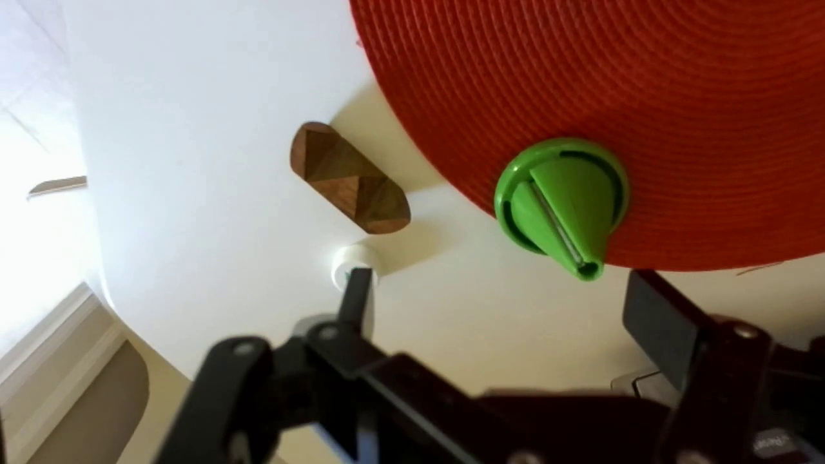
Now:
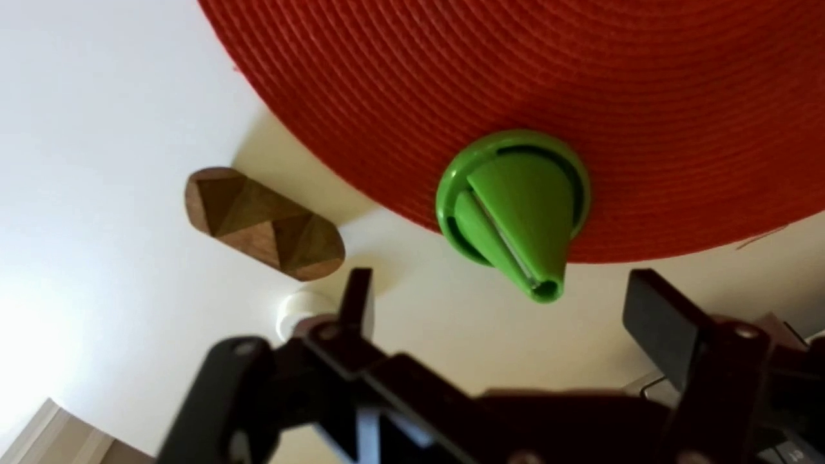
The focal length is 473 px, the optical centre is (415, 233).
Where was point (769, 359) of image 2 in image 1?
on the gripper
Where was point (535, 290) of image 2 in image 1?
[579, 269]
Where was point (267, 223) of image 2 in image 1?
[355, 177]
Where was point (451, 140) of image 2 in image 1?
[521, 136]
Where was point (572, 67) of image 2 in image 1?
[635, 95]
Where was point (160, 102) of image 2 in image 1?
[287, 58]
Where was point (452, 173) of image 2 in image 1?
[517, 165]
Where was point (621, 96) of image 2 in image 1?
[670, 126]
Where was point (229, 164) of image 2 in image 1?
[329, 122]
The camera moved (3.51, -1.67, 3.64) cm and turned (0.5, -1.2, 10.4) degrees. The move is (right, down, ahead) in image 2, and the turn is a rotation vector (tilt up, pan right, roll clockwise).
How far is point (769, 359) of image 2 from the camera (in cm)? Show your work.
Match in image 1: it moves with the camera, so can't triangulate
Depth by eye ~ 10.6 cm
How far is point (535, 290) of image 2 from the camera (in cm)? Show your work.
Match in image 1: (579, 269)
Lens distortion: small
Without the rotation = (579, 269) rotated by (-0.5, 1.2, -10.4) degrees = (594, 242)
Disparity in x = 594 - 535 = 59 px
Pixels from centre = 594 - 415 = 179 px
Depth = (focal length * move right - pixels from centre * move ahead) / disparity = (473 * 3.51 - 179 * 3.64) / 59 = (1660.23 - 651.56) / 59 = 1008.67 / 59 = 17.1 cm
